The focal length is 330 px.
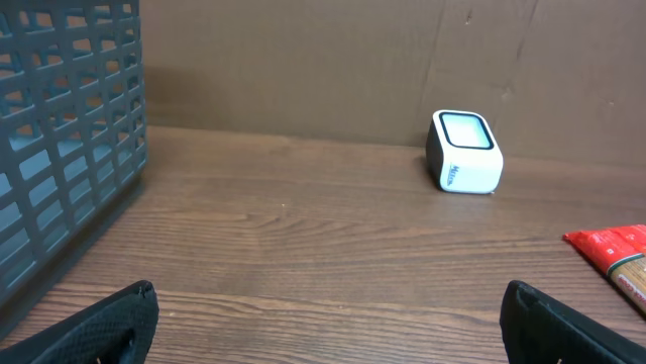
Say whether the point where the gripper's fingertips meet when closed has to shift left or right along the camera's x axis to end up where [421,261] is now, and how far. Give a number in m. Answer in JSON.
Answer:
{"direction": "right", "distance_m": 0.106}

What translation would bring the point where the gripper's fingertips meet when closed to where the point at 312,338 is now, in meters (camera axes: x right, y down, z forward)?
(-0.008, 0.091, 0.169)

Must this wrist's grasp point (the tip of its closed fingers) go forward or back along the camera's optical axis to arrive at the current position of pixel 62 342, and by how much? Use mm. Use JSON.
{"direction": "back", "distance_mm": 33}

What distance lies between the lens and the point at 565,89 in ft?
1.868

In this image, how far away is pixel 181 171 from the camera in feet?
1.559

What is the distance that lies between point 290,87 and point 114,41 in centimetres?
31.0

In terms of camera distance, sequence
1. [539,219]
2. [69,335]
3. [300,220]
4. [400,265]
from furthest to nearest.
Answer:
[539,219] > [300,220] > [400,265] > [69,335]

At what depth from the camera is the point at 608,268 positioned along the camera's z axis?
346 millimetres

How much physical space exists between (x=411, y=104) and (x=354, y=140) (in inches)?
4.73

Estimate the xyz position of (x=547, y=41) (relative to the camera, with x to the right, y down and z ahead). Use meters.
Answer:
(0.368, -0.232, 0.533)

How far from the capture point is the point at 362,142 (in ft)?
2.023

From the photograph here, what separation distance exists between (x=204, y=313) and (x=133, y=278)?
0.082 meters

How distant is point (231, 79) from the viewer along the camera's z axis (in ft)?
1.901

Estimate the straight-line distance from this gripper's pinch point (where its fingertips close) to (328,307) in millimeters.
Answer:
210

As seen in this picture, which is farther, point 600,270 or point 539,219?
point 539,219

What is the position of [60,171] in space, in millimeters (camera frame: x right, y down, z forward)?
(-209, -9, 257)

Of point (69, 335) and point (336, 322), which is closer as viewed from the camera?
point (69, 335)

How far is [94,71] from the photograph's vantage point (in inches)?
11.24

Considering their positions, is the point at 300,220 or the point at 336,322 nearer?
the point at 336,322

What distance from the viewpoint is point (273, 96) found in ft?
1.943

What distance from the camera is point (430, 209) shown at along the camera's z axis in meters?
0.439

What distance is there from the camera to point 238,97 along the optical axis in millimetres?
594

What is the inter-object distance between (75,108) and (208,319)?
0.667 feet

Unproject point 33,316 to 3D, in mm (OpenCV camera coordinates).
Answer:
(-232, 107, 260)

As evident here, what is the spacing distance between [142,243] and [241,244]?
102 mm

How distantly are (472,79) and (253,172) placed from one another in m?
0.405

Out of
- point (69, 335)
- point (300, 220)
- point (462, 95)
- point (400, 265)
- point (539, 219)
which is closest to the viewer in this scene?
point (69, 335)
